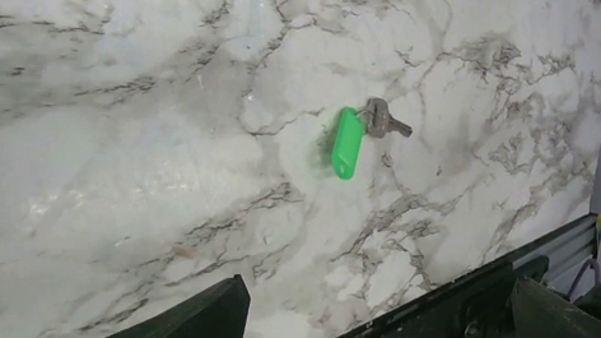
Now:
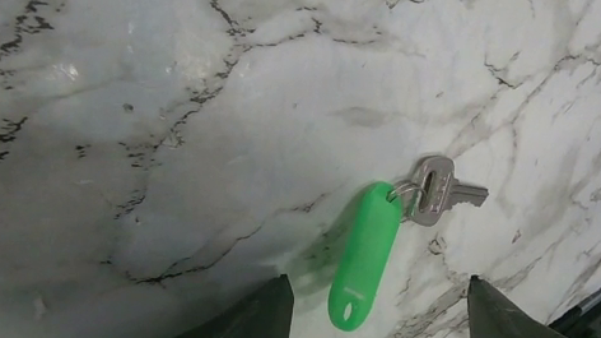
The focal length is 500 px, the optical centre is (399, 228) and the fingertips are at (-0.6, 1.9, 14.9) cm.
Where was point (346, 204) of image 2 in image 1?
[334, 117]
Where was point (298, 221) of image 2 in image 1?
[312, 120]
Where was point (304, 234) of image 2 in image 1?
[315, 128]
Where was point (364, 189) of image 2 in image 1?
[342, 109]
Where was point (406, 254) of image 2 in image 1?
[370, 160]
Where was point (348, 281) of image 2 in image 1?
[340, 152]
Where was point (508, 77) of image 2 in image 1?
[410, 59]
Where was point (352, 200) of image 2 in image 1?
[336, 115]
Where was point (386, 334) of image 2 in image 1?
[365, 218]
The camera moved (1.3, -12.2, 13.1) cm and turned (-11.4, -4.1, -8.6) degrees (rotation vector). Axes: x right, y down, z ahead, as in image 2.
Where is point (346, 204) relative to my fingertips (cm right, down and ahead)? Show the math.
Same point in image 1: (334, 117)
Lens distortion: small
Without the rotation = (334, 117) rotated by (11.4, 4.1, 8.6) degrees = (393, 1)
Shift in y = 1 - 204 = -203 px
Pixels from centre = 1 - 228 = -227 px
Depth = (focal length * move down - pixels from centre * move ahead) / shift = (500 * (-12.2) - (-227) * 13.1) / (-203) = (-6100 - (-2973.7)) / (-203) = -3126.3 / (-203) = 15.4 cm
Right of the camera = (x - centre x) * depth / focal length = (346 - 399) * 15.4 / 500 = -1.6 cm
Down from the camera = (y - centre y) * depth / focal length = (204 - 228) * 15.4 / 500 = -0.7 cm
Offset = (right, down, depth) - fingertips = (-1.6, -0.7, 15.4) - (-0.6, 1.9, 14.9) = (-1.0, -2.6, 0.5) cm
Is that point where the fingertips would close? no
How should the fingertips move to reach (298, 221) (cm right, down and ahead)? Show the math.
Same point in image 1: (312, 120)
Lens distortion: small
Without the rotation = (312, 120) rotated by (11.4, 4.1, 8.6) degrees = (370, 1)
Shift in y = 1 - 221 = -220 px
Pixels from centre = 1 - 228 = -227 px
Depth = (focal length * move down - pixels from centre * move ahead) / shift = (500 * (-12.2) - (-227) * 13.1) / (-220) = (-6100 - (-2973.7)) / (-220) = -3126.3 / (-220) = 14.2 cm
Right of the camera = (x - centre x) * depth / focal length = (298 - 399) * 14.2 / 500 = -2.9 cm
Down from the camera = (y - centre y) * depth / focal length = (221 - 228) * 14.2 / 500 = -0.2 cm
Offset = (right, down, depth) - fingertips = (-2.9, -0.2, 14.2) - (-0.6, 1.9, 14.9) = (-2.3, -2.1, -0.7) cm
Is that point where the fingertips would close? no
